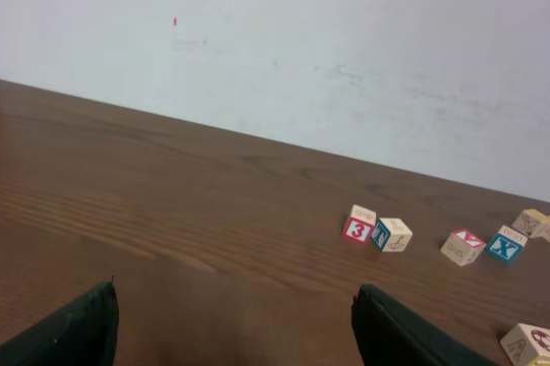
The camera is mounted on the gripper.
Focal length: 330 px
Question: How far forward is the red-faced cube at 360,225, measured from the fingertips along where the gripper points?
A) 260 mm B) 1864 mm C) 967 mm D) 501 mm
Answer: A

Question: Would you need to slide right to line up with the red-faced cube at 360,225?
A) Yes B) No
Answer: A

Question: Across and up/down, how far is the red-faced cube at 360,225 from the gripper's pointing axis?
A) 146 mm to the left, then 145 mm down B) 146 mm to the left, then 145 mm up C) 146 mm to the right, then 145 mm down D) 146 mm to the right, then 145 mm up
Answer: C

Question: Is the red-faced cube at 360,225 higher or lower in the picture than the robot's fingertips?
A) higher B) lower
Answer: A

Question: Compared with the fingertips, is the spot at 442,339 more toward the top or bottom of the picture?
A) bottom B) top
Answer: A

